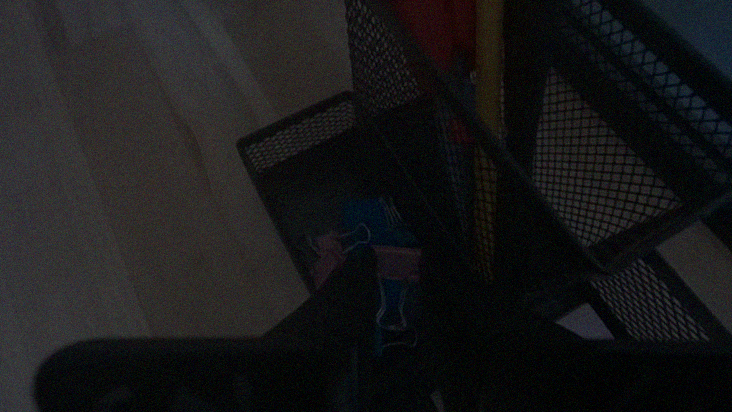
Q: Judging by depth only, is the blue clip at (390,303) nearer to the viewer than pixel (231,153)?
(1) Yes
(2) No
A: 1
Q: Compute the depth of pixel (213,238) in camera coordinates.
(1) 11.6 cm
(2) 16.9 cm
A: 2
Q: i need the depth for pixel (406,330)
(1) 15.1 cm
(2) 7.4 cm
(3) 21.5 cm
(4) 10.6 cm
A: 1
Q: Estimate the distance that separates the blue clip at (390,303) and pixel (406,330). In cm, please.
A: 1.2 cm
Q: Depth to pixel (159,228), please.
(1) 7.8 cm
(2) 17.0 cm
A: 2
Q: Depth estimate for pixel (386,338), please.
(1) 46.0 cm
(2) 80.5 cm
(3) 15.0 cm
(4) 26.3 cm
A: 3
